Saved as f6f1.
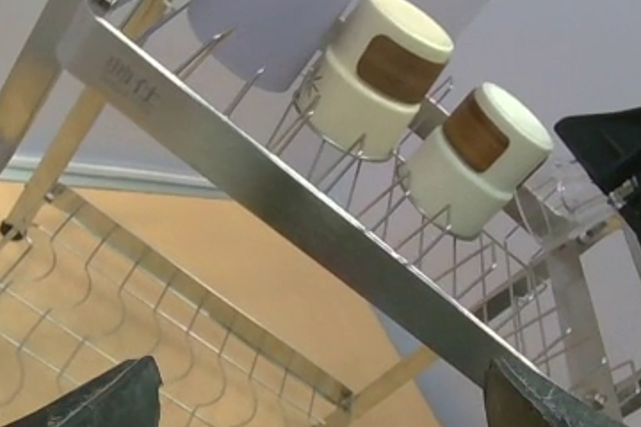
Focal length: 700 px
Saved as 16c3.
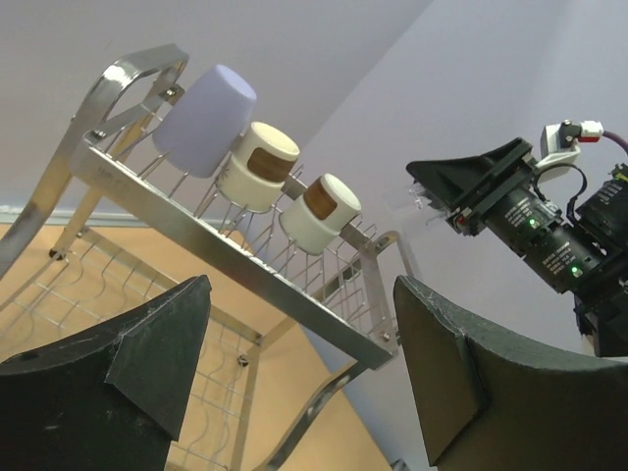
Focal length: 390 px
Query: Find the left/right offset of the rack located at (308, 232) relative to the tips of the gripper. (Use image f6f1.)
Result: 0.5 in to the left
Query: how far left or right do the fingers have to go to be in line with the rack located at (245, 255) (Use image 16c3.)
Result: 2.2 in to the left
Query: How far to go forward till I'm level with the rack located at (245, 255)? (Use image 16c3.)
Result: 4.8 in
